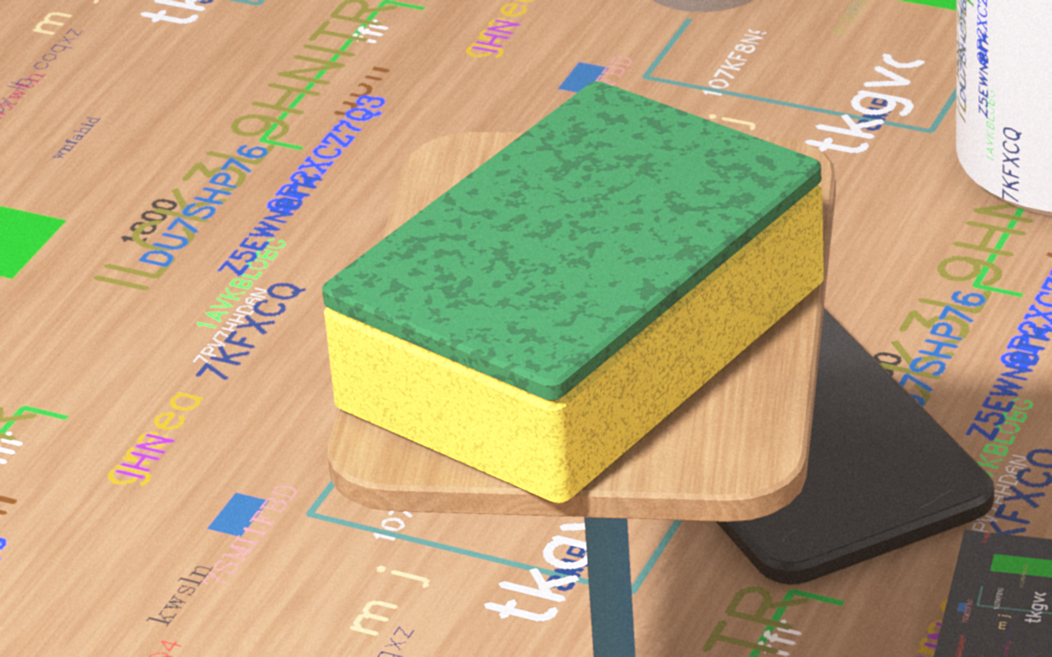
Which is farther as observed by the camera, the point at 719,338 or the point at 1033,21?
the point at 1033,21

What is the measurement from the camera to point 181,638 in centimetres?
110.8

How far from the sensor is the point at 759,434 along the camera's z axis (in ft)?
2.94

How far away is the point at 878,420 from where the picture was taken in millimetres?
1158

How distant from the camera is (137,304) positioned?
49.02 inches

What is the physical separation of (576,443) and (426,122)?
46.4 centimetres

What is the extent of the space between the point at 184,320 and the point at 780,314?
35.3 cm

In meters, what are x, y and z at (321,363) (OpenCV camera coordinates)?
(-0.065, 0.011, 1.213)

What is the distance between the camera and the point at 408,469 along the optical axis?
0.89 metres

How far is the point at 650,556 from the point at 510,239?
243mm

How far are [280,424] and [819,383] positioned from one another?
0.17 metres

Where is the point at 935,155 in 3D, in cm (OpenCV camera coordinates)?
(13.8, -5.8, 128.7)

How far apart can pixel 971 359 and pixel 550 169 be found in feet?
0.99

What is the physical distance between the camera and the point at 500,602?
111.2 cm

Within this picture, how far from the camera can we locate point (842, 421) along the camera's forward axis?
1.16m

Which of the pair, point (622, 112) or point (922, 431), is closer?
point (622, 112)

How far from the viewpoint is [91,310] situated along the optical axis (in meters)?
1.24

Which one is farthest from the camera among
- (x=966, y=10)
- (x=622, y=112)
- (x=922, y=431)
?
(x=966, y=10)

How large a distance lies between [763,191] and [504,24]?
0.47 metres

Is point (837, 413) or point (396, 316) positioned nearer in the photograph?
point (396, 316)

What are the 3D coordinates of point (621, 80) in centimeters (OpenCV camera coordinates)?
(3.3, -8.7, 133.7)

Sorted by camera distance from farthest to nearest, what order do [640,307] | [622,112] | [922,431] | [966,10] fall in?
[966,10], [922,431], [622,112], [640,307]

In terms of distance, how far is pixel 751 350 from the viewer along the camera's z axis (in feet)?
3.03
